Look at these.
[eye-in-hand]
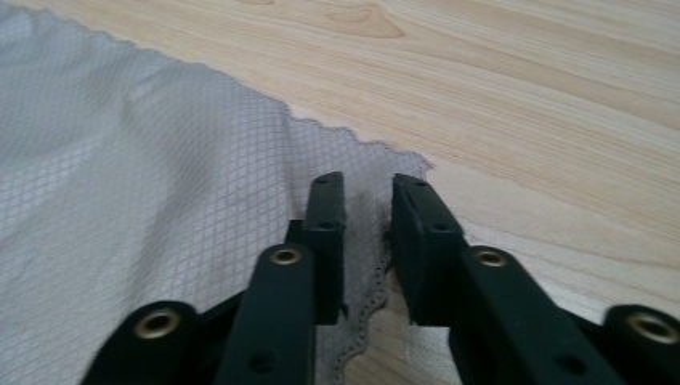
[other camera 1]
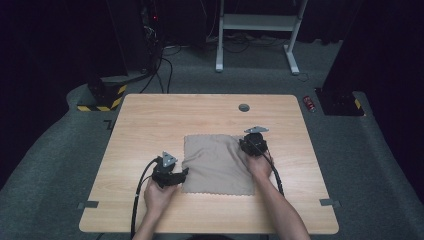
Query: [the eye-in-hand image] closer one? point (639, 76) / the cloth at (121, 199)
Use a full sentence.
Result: Out of point (639, 76) and the cloth at (121, 199), closest to the camera is the cloth at (121, 199).
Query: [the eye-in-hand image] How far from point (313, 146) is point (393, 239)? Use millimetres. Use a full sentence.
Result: The distance separating point (393, 239) and point (313, 146) is roughly 47 mm.
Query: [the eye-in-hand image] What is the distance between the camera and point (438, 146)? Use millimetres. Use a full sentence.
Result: The camera is separated from point (438, 146) by 130 mm.
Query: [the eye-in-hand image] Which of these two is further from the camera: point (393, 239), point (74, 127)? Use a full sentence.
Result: Comparing point (393, 239) with point (74, 127), the object at greater depth is point (74, 127).
